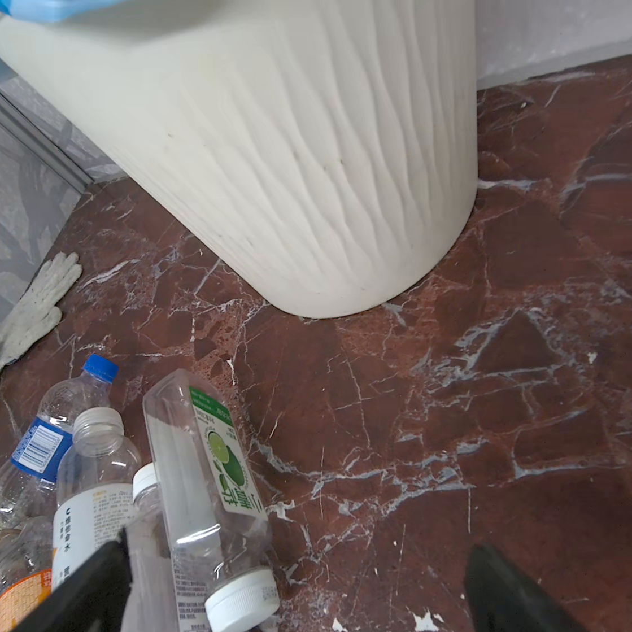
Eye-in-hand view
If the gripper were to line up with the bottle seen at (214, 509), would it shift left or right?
left
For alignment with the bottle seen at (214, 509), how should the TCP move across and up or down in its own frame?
left by 43 mm, then down by 95 mm
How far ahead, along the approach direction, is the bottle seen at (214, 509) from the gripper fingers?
97 mm
